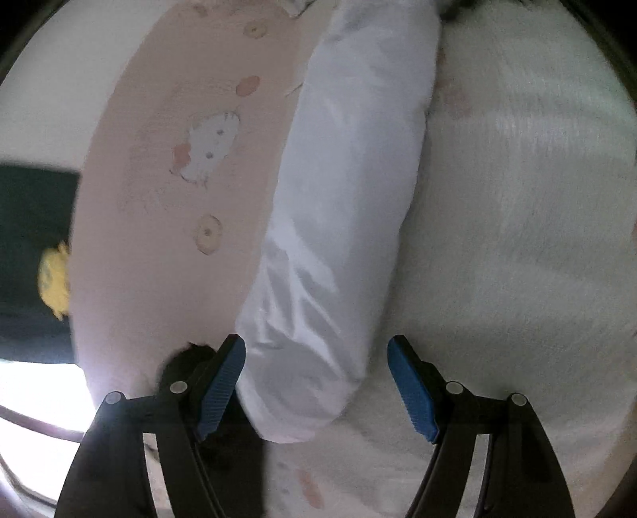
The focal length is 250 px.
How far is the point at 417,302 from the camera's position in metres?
0.12

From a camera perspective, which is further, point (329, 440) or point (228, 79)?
point (228, 79)

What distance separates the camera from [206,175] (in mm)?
421

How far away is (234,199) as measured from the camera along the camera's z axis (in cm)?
37.8

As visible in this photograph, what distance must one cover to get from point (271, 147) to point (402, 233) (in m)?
0.26

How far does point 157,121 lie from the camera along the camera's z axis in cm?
38.3

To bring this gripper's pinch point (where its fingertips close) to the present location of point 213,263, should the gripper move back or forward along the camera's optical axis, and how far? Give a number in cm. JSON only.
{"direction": "forward", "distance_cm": 28.0}

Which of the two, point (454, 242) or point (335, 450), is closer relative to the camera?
point (454, 242)

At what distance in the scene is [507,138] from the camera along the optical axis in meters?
0.08

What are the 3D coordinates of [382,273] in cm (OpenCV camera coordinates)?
(3.4, 0.3, 12.4)

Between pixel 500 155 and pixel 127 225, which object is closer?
pixel 500 155

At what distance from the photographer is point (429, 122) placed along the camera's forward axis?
116 millimetres

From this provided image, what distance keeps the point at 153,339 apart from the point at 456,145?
623mm

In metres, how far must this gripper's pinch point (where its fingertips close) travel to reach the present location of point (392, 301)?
0.05

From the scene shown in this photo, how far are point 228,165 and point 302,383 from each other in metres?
0.40

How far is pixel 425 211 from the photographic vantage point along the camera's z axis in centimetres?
12.0

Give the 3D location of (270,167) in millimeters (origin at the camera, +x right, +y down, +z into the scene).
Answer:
(-62, -133, 306)

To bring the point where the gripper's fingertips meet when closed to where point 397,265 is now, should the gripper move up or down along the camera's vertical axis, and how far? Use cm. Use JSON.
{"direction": "up", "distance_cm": 3.5}

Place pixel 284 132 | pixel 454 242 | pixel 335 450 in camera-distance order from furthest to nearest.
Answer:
1. pixel 284 132
2. pixel 335 450
3. pixel 454 242

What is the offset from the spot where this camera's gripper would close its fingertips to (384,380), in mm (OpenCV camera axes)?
(41, 33, 1)

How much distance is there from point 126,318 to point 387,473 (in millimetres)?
592

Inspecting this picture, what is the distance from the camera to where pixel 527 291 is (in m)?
0.07

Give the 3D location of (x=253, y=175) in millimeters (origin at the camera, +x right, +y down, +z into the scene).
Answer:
(-97, -140, 349)

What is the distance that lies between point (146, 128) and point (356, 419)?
0.62 m

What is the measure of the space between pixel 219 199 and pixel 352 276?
363mm

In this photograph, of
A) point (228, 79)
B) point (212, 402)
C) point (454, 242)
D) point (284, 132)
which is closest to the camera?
point (212, 402)

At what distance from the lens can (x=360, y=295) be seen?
12.4 centimetres
